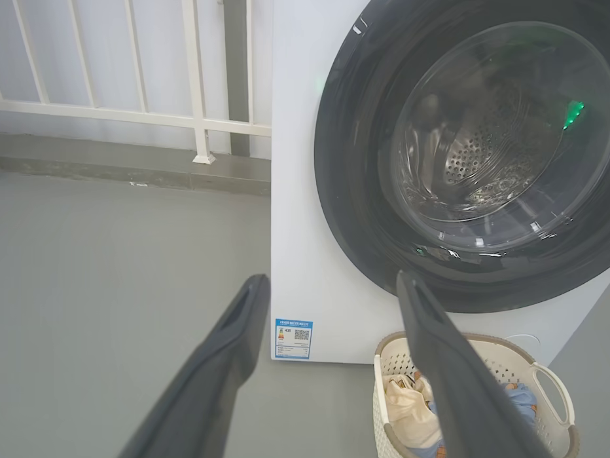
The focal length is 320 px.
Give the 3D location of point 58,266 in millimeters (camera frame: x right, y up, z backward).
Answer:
(-597, -91, -848)

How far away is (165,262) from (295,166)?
60.4 centimetres

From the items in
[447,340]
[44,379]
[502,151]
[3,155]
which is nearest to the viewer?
[447,340]

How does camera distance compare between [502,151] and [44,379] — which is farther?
[44,379]

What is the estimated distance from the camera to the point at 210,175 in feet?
3.693

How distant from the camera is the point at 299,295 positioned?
531 mm

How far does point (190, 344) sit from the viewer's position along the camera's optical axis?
670 mm

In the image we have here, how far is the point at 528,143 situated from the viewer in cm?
41.2

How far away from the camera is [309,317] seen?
55.8cm

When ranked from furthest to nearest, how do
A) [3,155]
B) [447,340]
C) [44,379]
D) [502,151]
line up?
1. [3,155]
2. [44,379]
3. [502,151]
4. [447,340]

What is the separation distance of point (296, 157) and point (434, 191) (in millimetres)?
211

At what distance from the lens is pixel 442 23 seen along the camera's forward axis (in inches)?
11.98

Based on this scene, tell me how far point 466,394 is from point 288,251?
0.422 m

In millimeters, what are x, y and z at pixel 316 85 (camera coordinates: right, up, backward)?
(13, 163, -366)

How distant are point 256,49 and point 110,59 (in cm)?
47.3

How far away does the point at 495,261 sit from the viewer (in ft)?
1.478

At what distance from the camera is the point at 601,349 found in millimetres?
687

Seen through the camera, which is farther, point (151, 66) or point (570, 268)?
point (151, 66)

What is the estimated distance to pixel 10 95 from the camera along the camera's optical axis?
1.125m

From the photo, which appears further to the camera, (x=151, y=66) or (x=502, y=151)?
(x=151, y=66)

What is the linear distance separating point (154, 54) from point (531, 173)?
43.71 inches

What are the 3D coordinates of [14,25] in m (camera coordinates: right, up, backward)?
(-0.870, 0.609, -0.999)

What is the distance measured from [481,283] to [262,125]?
0.856 metres
